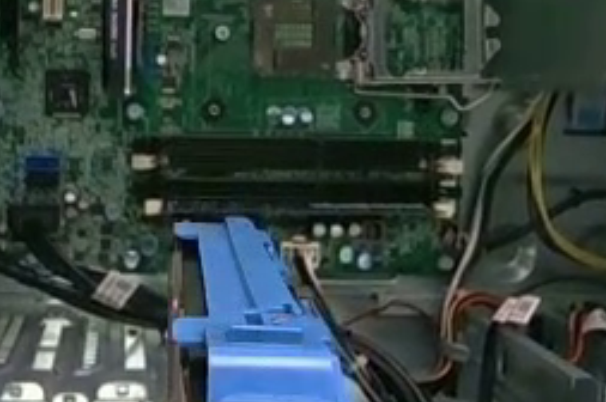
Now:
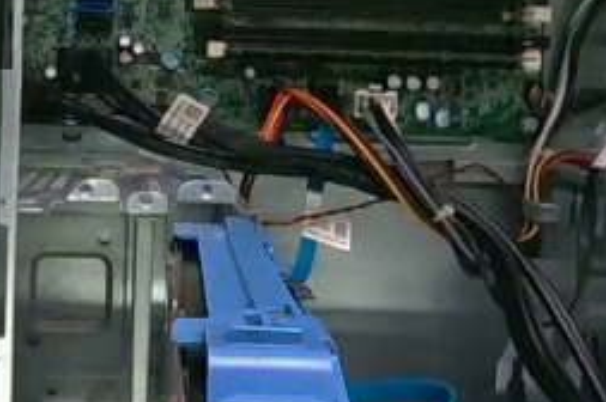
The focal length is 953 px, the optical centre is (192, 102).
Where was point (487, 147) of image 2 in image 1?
[409, 281]
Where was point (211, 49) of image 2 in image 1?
[149, 206]
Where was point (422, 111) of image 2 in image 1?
[346, 254]
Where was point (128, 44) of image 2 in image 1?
[73, 200]
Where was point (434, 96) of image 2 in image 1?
[357, 240]
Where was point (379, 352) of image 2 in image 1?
out of view
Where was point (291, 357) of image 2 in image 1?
on the gripper
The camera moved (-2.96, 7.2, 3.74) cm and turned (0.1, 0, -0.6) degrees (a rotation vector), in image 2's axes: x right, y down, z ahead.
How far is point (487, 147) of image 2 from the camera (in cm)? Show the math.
Match in image 1: (409, 281)
Lens distortion: small
With the camera's turn undone = (409, 281) rotated by (-0.1, 0, 0.6) degrees = (407, 285)
Shift in y = 285 − 147 = 138 px
Pixels from centre = 285 − 102 = 183 px
Depth = (focal length × move down − pixels from centre × move ahead) ÷ shift = (953 × 7.2 − 183 × 3.74) ÷ 138 = (6861.6 − 684.42) ÷ 138 = 6177.18 ÷ 138 = 44.8 cm
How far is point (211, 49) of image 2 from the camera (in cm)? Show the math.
Match in image 1: (149, 206)
Lens distortion: small
With the camera's turn undone = (149, 206) rotated by (-0.1, 0, 0.6) degrees = (148, 207)
Shift in y = 207 − 49 = 158 px
Pixels from centre = 207 − 102 = 105 px
Depth = (focal length × move down − pixels from centre × move ahead) ÷ shift = (953 × 7.2 − 105 × 3.74) ÷ 158 = (6861.6 − 392.7) ÷ 158 = 6468.9 ÷ 158 = 40.9 cm
